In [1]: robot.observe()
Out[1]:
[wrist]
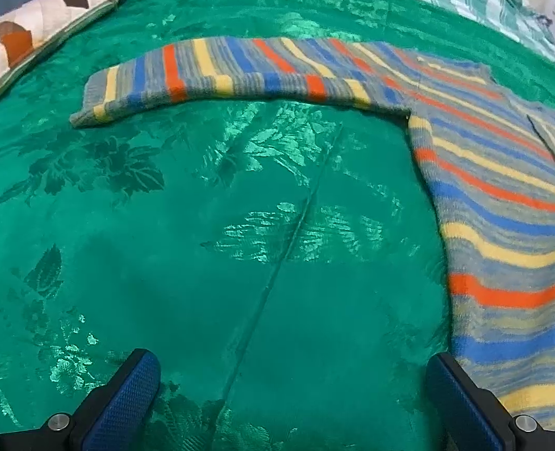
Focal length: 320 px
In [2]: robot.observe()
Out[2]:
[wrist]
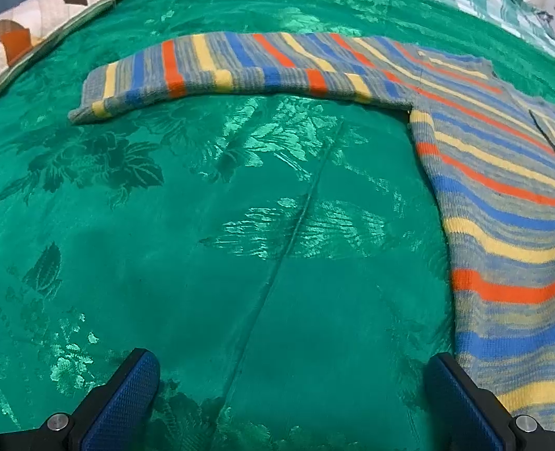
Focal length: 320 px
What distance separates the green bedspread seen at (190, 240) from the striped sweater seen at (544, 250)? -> The straight-line distance between the green bedspread seen at (190, 240) and the striped sweater seen at (544, 250) is 7.3 inches.
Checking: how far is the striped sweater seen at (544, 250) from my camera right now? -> Looking through the camera, the striped sweater seen at (544, 250) is about 5.4 inches away.
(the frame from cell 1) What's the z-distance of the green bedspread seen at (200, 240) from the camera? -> From where the picture was taken, the green bedspread seen at (200, 240) is about 5.0 inches away.
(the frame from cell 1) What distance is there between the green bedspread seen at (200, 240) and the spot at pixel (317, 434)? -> The green bedspread seen at (200, 240) and the spot at pixel (317, 434) are 3.4 inches apart.
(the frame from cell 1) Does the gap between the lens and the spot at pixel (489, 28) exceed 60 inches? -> No.
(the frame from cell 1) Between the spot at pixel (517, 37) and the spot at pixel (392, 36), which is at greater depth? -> Between the spot at pixel (392, 36) and the spot at pixel (517, 37), the one that lies farther from the camera is the spot at pixel (517, 37).
